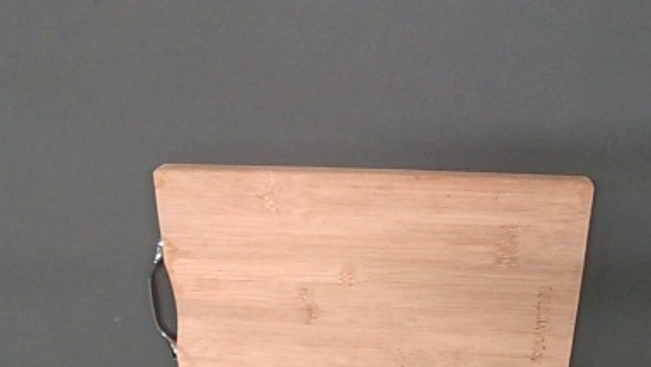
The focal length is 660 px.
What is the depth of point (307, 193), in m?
0.501
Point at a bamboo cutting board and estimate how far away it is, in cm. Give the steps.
Position in the image: (374, 302)
Endpoints: (173, 298), (577, 312)
Apparent size = √((577 - 173)² + (312 - 298)²) = 404 px
True size ≈ 32.8 cm
Distance = focal length × true size / apparent size = 660 × 32.8 / 404 = 53.6 cm
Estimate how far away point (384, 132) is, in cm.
49.0
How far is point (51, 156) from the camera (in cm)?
52.4
